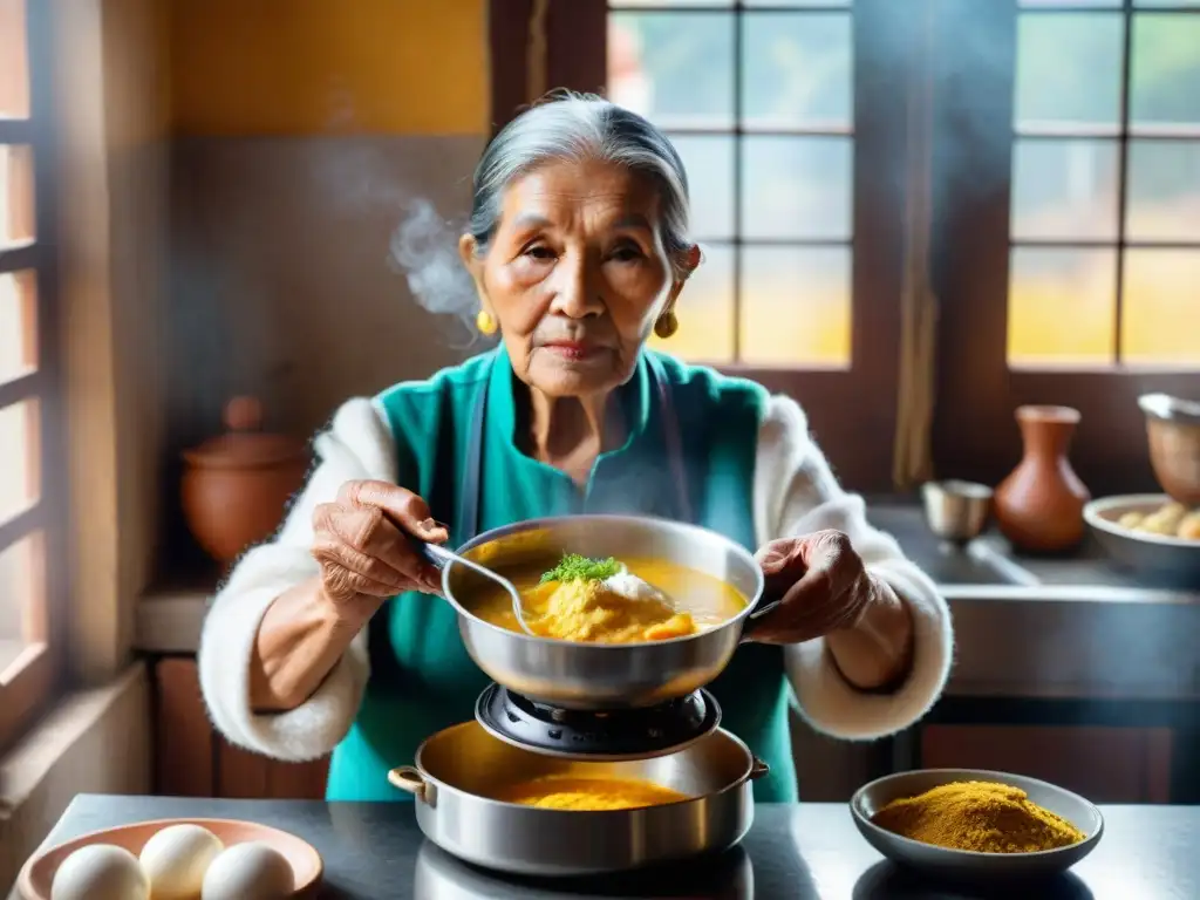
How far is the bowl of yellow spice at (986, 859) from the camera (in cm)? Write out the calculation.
Endpoints: (854, 823), (1103, 823)
True size ≈ 26.1 cm
Apparent size = 1103 - 854 = 249 px
Focal length ≈ 1510 px
Depth = focal length * true size / apparent size = 1510 * 26.1 / 249 = 158.3 cm
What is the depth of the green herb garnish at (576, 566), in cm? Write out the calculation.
Endpoints: (544, 571), (622, 569)
True size ≈ 7.9 cm
Apparent size = sqrt((622 - 544)^2 + (571 - 569)^2) = 78 px
Depth = focal length * true size / apparent size = 1510 * 7.9 / 78 = 152.9 cm
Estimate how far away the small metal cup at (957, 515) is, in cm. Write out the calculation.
Endpoints: (921, 494), (993, 494)
True size ≈ 16.0 cm
Apparent size = 993 - 921 = 72 px
Depth = focal length * true size / apparent size = 1510 * 16.0 / 72 = 335.6 cm
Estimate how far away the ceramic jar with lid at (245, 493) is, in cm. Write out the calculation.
Endpoints: (198, 543), (301, 442)
True size ≈ 30.4 cm
Apparent size = sqrt((301 - 198)^2 + (543 - 442)^2) = 144 px
Depth = focal length * true size / apparent size = 1510 * 30.4 / 144 = 318.8 cm
